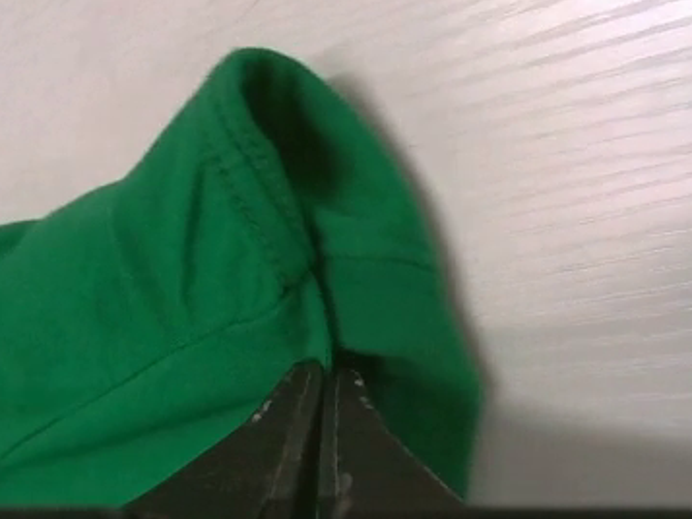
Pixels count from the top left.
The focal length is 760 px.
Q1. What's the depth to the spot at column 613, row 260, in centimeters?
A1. The camera is 13.0 centimeters from the spot at column 613, row 260.

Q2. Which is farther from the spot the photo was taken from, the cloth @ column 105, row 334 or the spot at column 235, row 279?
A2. Farther: the cloth @ column 105, row 334

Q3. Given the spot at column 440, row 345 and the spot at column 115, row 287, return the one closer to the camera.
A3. The spot at column 440, row 345 is the nearer one.

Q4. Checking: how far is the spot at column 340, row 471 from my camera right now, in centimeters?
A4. Estimated at 9.1 centimeters.

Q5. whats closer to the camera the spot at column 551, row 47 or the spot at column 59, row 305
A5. The spot at column 551, row 47 is nearer.

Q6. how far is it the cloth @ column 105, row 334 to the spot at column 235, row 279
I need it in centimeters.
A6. 4.7 centimeters

